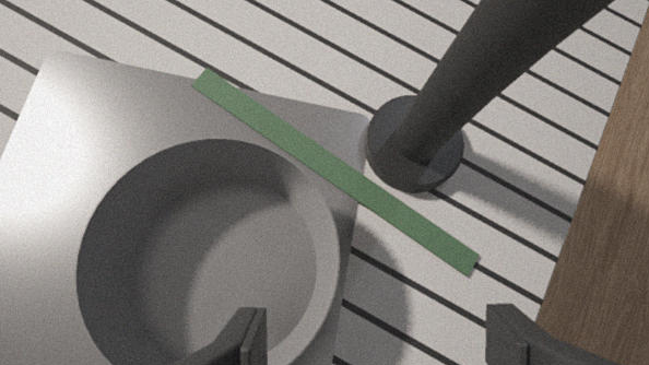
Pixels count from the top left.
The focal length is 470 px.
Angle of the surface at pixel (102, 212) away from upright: 4 deg
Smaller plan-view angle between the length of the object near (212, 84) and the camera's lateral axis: 35 deg
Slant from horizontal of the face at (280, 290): 0 deg
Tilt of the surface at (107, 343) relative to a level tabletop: 85 deg
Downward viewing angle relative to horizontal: 74 deg
